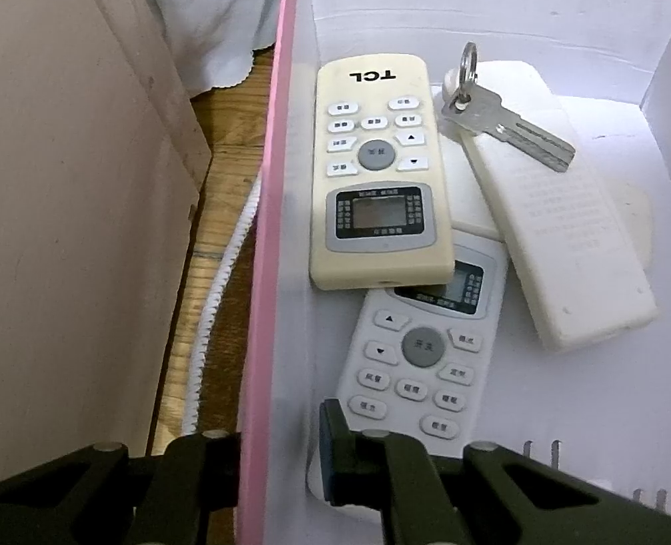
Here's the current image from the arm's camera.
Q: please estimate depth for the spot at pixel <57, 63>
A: 11.9 cm
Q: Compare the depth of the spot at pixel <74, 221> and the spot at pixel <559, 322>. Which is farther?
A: The spot at pixel <559, 322>
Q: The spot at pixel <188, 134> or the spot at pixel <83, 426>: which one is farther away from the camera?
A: The spot at pixel <188, 134>
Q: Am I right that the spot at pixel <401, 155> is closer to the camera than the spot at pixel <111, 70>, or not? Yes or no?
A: No
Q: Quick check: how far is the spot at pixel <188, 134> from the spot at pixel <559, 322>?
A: 18.2 cm
